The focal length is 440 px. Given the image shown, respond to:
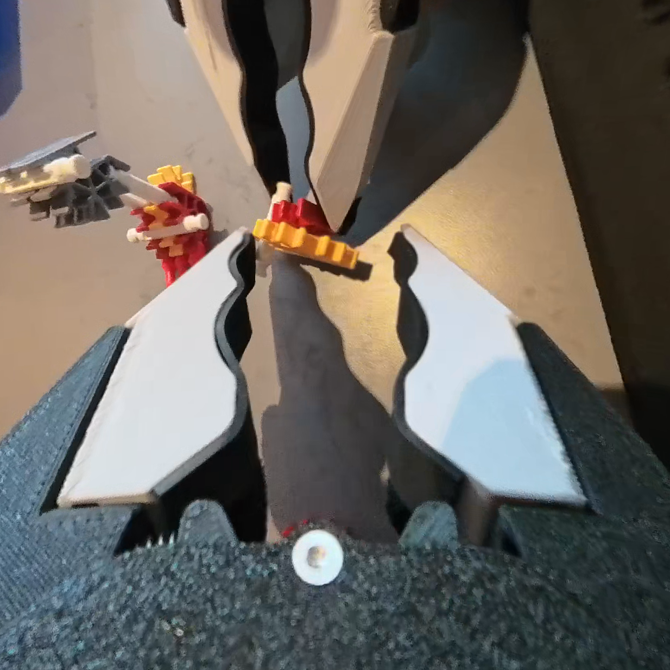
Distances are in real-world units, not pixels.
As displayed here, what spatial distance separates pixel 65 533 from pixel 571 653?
6.0 cm

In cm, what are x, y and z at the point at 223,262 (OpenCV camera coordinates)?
(-2.9, -2.0, 11.1)

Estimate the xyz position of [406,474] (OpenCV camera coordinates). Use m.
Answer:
(0.012, 0.022, 0.078)

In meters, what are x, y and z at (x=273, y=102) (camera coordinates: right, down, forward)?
(-0.021, -0.077, 0.133)

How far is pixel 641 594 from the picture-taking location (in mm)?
57

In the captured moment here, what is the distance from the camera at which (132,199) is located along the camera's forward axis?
5.97 inches

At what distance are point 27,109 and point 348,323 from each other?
20.4cm

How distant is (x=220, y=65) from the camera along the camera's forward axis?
0.391ft

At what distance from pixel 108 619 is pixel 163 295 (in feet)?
0.215

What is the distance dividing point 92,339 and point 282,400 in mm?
93

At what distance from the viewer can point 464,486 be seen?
0.222ft

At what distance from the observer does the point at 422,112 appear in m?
0.149

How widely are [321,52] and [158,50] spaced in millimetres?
131

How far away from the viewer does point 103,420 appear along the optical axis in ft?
0.242

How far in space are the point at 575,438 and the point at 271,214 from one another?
0.106m

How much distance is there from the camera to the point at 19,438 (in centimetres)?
7.1

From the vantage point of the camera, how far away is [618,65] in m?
0.114

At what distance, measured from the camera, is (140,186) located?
142 mm
